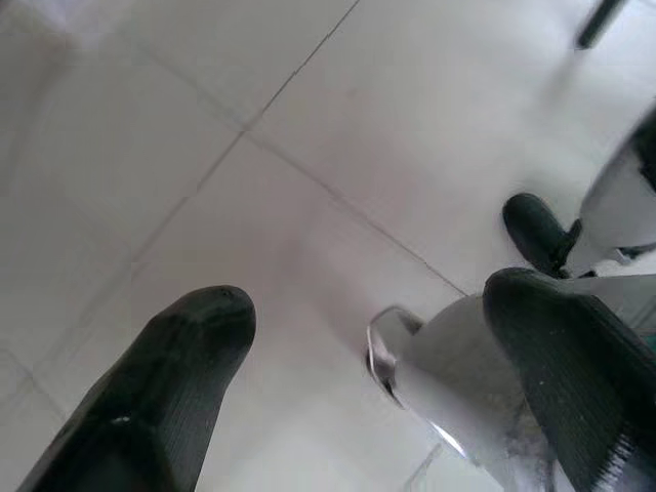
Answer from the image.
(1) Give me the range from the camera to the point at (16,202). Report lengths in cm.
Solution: From the viewpoint of this photo, the point at (16,202) is 84.5 cm away.
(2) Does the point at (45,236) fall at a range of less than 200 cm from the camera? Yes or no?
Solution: yes
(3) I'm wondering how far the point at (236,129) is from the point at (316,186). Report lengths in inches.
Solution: distance from the point at (316,186) to the point at (236,129) is roughly 7.8 in
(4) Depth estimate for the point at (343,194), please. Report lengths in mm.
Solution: The depth of the point at (343,194) is 663 mm.
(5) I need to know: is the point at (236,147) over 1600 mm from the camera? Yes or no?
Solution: no
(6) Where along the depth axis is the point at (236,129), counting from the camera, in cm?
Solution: Measured from the camera, the point at (236,129) is 74.4 cm away.
